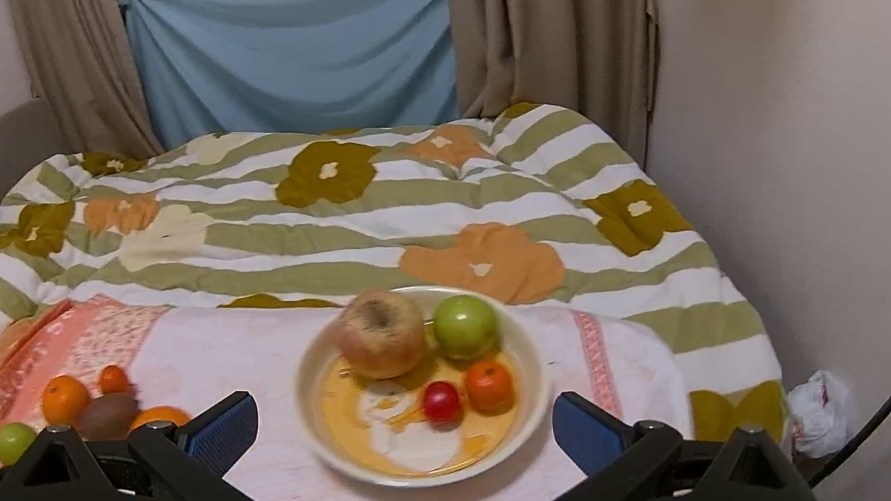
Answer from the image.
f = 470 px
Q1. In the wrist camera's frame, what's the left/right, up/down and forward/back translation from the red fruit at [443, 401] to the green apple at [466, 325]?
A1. 2.1 centimetres to the right, 5.3 centimetres up, 3.3 centimetres forward

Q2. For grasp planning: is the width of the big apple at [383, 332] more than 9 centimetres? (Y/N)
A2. N

